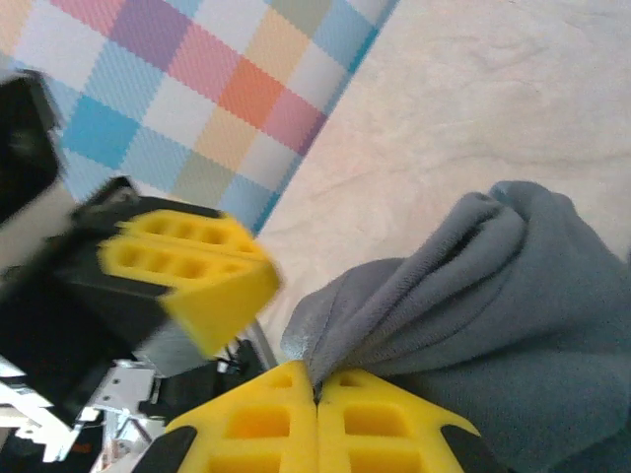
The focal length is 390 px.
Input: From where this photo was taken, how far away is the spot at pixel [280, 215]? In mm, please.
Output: 664
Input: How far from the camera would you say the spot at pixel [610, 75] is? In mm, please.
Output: 313
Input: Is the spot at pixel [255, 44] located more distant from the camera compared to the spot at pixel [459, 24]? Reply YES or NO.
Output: YES
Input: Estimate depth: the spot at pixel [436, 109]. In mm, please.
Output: 458
